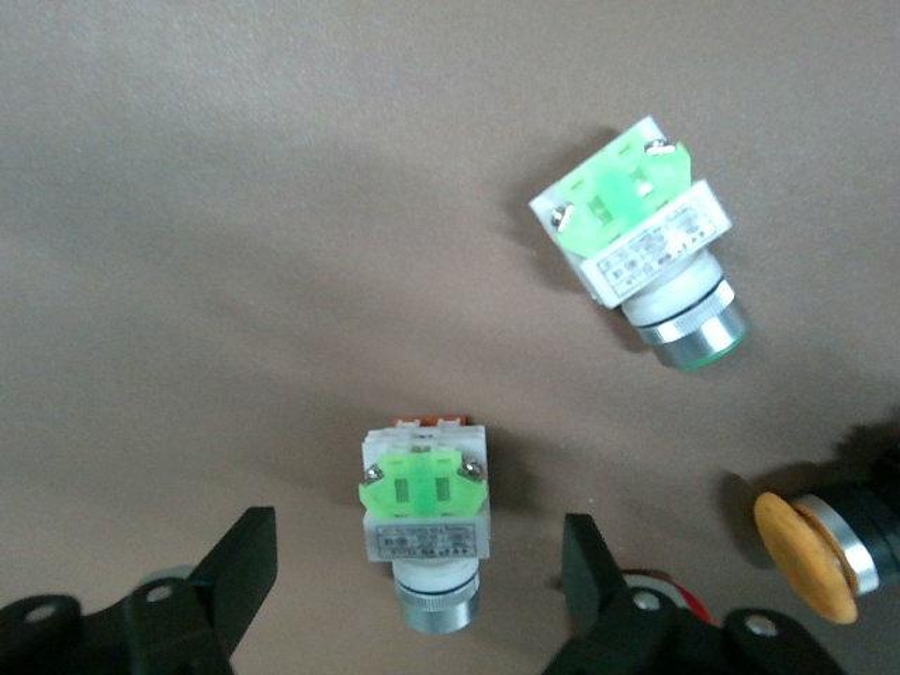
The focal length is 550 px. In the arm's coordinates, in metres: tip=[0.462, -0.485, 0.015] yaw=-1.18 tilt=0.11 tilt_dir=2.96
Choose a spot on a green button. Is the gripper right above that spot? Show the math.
Green button: at (422, 523)
Going straight down, the gripper lands at: (420, 549)
Offset right in the image ≈ 0.003 m
Offset up in the image ≈ 0.014 m
Image right, in the arm's axes = (cos(yaw), sin(yaw)) = (cos(-1.18), sin(-1.18)) = (0.381, -0.925)
Image up, in the arm's axes = (-sin(yaw), cos(yaw)) = (0.925, 0.381)
Move = offset right × image right + offset up × image up = 0.003 × (0.381, -0.925) + 0.014 × (0.925, 0.381) = (0.014, 0.003) m
Goal = tip + move = (0.462, -0.485) + (0.014, 0.003) = (0.476, -0.482) m
Distance to move = √(0.014² + 0.003²) = 0.014 m
Lined up (within 0.02 m)? 0.014 < 0.02, so yes
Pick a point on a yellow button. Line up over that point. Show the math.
Yellow button: at (809, 556)
Going straight down, the gripper lands at: (420, 549)
Offset right in the image ≈ 0.111 m
Offset up in the image ≈ 0.003 m
Image right, in the arm's axes = (cos(yaw), sin(yaw)) = (cos(-1.18), sin(-1.18)) = (0.381, -0.925)
Image up, in the arm's axes = (-sin(yaw), cos(yaw)) = (0.925, 0.381)
Move = offset right × image right + offset up × image up = 0.111 × (0.381, -0.925) + 0.003 × (0.925, 0.381) = (0.045, -0.102) m
Goal = tip + move = (0.462, -0.485) + (0.045, -0.102) = (0.507, -0.587) m
Distance to move = √(0.045² + (-0.102)²) = 0.111 m
Lined up before moving (within 0.02 m)? 0.111 ≥ 0.02, so no
